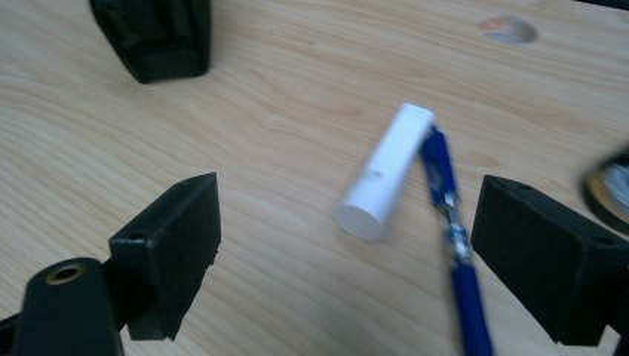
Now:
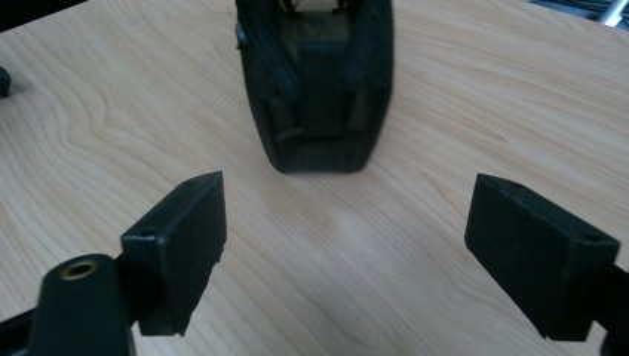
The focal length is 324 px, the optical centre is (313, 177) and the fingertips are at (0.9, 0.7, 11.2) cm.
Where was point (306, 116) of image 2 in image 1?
[138, 22]
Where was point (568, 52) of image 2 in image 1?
out of view
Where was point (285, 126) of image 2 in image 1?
[126, 33]
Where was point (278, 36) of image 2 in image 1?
out of view
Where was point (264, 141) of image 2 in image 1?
[118, 53]
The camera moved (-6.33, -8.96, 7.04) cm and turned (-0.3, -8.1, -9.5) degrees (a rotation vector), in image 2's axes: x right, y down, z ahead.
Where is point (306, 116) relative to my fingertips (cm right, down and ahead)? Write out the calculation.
In image 1: (138, 22)
Lens distortion: small
Corrected for the turn = (138, 22) rotated by (0.3, 8.1, 9.5) degrees = (219, 7)
Shift in y = 7 − 116 = -109 px
Pixels from centre = 7 − 177 = -170 px
Depth = (focal length × move down − pixels from centre × move ahead) ÷ shift = (324 × (-8.96) − (-170) × 7.04) ÷ (-109) = (-2903.04 − (-1196.8)) ÷ (-109) = -1706.24 ÷ (-109) = 15.7 cm
Right of the camera = (x − centre x) × depth ÷ focal length = (306 − 313) × 15.7 ÷ 324 = -0.3 cm
Down from the camera = (y − centre y) × depth ÷ focal length = (116 − 177) × 15.7 ÷ 324 = -3.0 cm
From the fingertips = (right, down, depth) − fingertips = (-0.3, -3.0, 15.7) − (0.9, 0.7, 11.2) = (-1.2, -3.7, 4.5) cm
Would closing now pinch that exact spot? no
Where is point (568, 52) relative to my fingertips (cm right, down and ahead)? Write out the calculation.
In image 1: out of view, so can't triangulate
Depth ≈ 26.0 cm
Right of the camera ≈ 20.7 cm
Down from the camera ≈ -10.2 cm
From the fingertips = (right, down, depth) − fingertips = (20.7, -10.2, 26.0) − (0.9, 0.7, 11.2) = (19.8, -10.9, 14.8) cm
Would closing now pinch that exact spot? no
